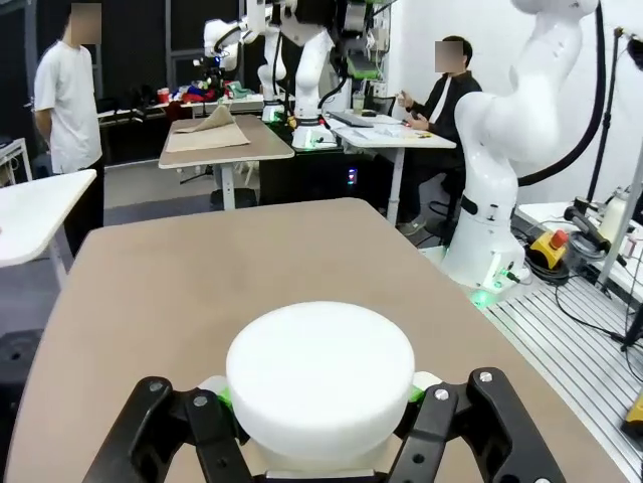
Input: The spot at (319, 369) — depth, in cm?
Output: 10.1 centimeters.
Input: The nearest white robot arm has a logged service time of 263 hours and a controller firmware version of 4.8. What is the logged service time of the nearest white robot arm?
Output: The nearest white robot arm has a logged service time of 263 hours.
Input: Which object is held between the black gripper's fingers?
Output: A round white object
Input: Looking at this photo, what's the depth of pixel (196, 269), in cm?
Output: 53.9 centimeters.
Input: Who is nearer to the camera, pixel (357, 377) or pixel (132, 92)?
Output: Pixel (357, 377).
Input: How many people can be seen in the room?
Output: Two people
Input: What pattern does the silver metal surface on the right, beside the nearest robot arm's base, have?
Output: Parallel lines or grooves
